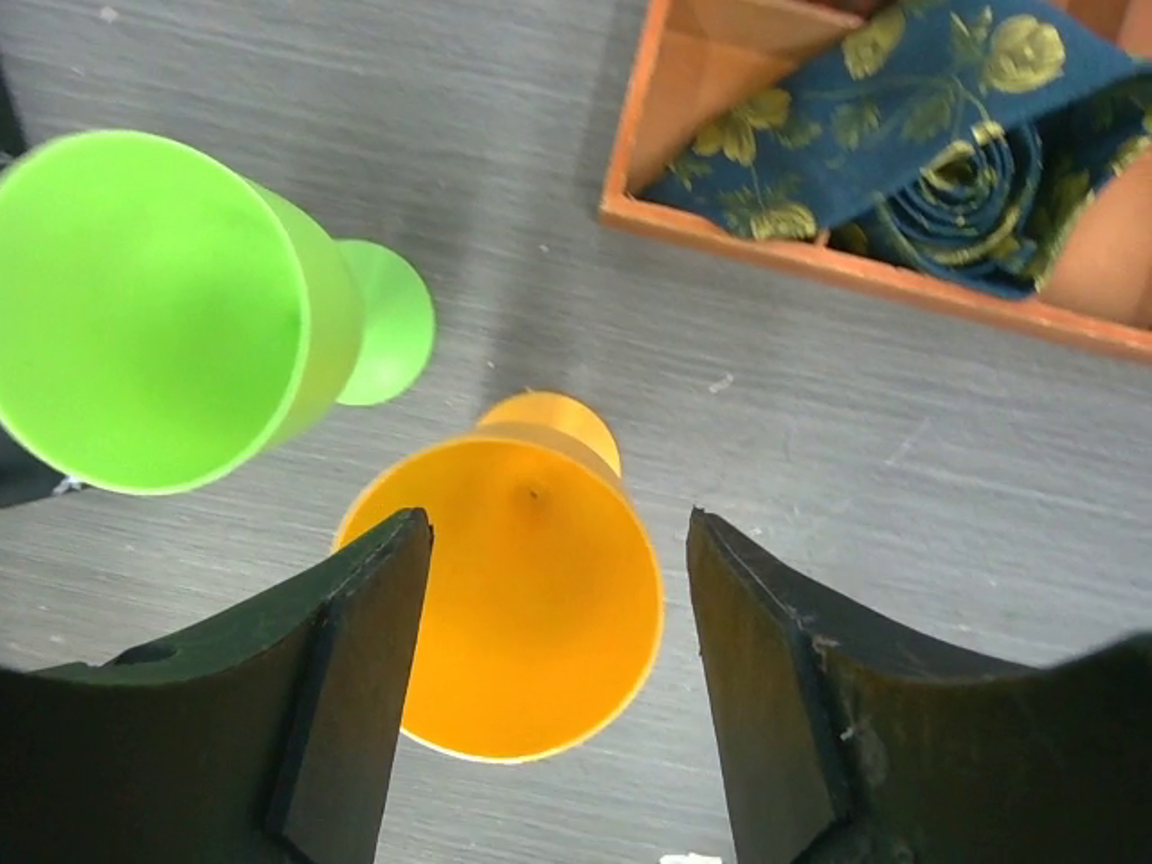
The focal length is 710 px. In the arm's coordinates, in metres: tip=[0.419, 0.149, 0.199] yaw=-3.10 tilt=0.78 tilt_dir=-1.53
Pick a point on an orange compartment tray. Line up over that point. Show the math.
Orange compartment tray: at (710, 53)
Spot straight below the gripper: (564, 440)
Offset right in the image ≈ 0.064 m
Offset up in the image ≈ 0.167 m
Image right, in the arm's axes = (cos(yaw), sin(yaw)) = (cos(-3.10), sin(-3.10)) = (-0.999, -0.042)
Image up, in the arm's axes = (-sin(yaw), cos(yaw)) = (0.042, -0.999)
Move = offset right × image right + offset up × image up = 0.064 × (-0.999, -0.042) + 0.167 × (0.042, -0.999) = (-0.057, -0.170) m
Goal = tip + move = (0.419, 0.149) + (-0.057, -0.170) = (0.362, -0.021) m
Distance to move = √((-0.057)² + (-0.170)²) = 0.179 m
Lined up already (within 0.02 m)? 0.179 ≥ 0.02, so no
